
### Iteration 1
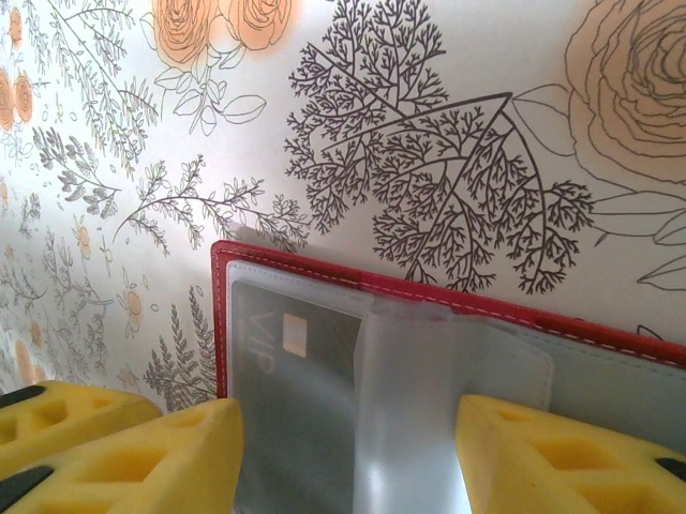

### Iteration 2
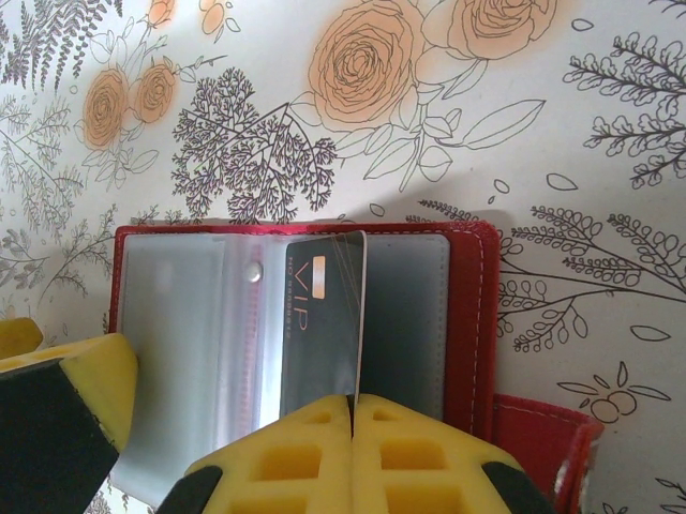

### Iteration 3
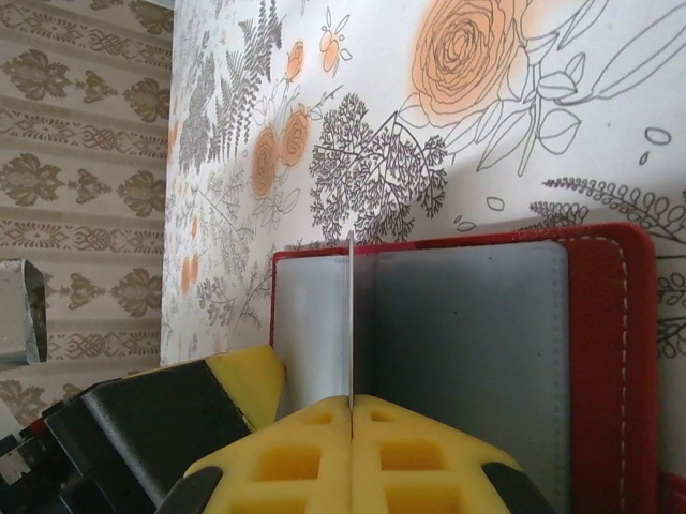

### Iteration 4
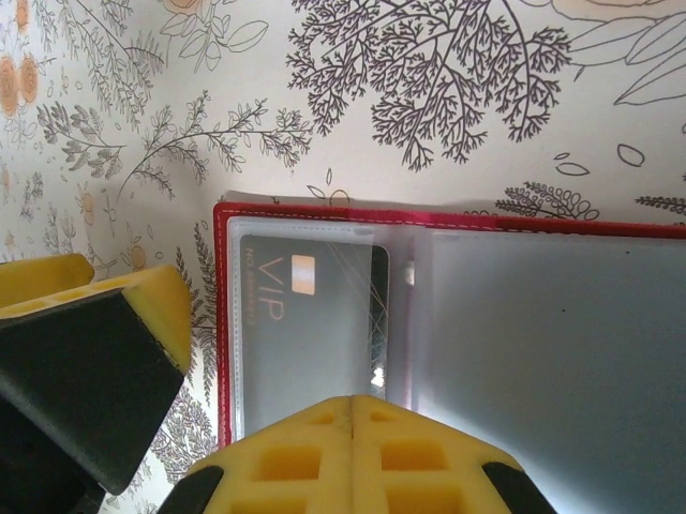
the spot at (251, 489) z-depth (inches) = 2.3
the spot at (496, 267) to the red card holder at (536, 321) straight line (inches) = 0.6
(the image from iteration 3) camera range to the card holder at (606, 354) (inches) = 2.8
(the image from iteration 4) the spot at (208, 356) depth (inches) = 6.9
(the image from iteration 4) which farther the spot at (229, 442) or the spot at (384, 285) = spot at (229, 442)
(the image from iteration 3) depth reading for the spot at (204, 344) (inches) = 13.0
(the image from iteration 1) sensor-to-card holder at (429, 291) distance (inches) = 3.9
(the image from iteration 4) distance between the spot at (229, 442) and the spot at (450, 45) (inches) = 6.3
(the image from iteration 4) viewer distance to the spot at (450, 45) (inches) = 3.9
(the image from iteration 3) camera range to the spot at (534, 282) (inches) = 3.2
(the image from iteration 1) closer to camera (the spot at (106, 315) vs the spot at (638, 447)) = spot at (638, 447)
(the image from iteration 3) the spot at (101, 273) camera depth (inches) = 22.0
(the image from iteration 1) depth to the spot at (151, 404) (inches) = 5.7
